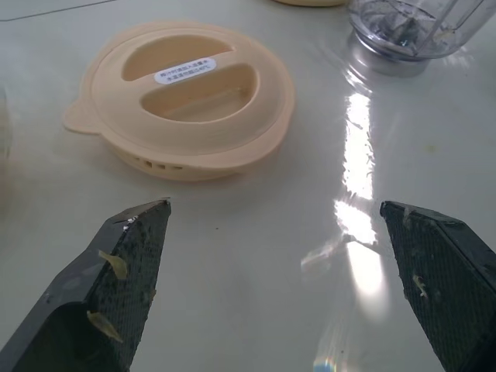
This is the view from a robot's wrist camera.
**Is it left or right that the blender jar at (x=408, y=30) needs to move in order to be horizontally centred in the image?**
Left.

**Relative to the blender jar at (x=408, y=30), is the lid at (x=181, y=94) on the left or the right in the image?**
Left.

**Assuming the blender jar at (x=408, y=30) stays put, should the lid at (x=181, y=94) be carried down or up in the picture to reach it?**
Up.

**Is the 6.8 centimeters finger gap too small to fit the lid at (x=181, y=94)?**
Yep.

